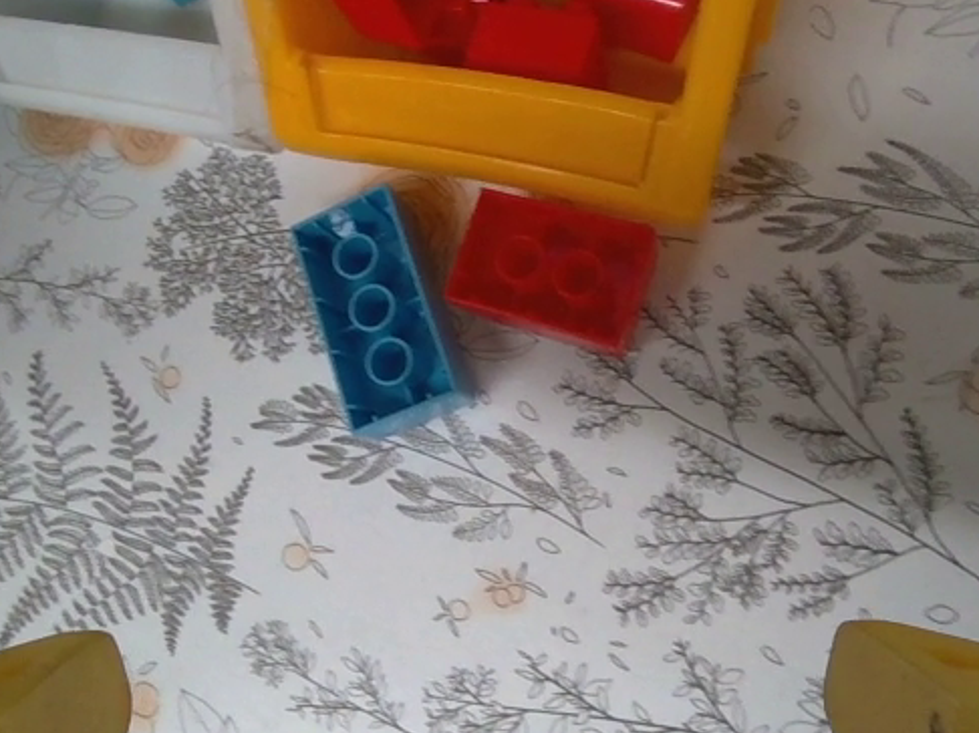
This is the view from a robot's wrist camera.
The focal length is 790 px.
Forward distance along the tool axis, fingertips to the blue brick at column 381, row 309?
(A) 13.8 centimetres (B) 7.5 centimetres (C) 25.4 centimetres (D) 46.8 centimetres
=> (A)
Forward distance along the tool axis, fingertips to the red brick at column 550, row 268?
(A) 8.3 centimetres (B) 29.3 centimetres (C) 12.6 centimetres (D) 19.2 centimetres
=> (C)
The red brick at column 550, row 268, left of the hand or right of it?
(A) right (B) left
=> (A)
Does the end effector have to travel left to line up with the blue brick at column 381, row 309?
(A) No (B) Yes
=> (B)
